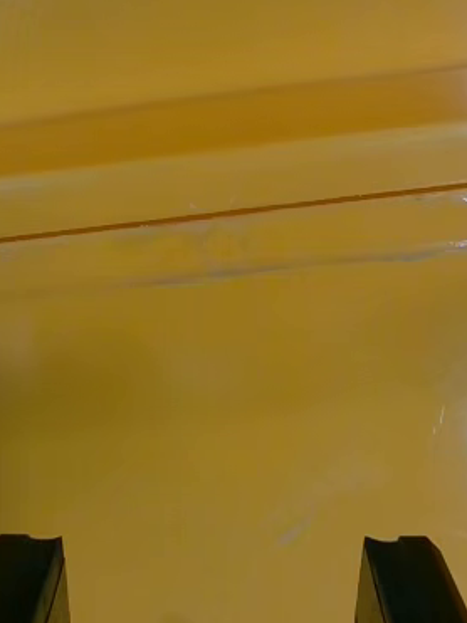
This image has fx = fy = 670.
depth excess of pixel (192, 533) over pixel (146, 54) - 80 mm
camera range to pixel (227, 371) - 248 mm
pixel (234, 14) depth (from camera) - 195 mm
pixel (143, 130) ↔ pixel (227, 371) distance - 101 mm
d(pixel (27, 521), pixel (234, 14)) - 213 mm
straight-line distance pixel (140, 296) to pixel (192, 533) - 106 mm
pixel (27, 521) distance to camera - 279 mm
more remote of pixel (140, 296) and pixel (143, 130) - pixel (140, 296)
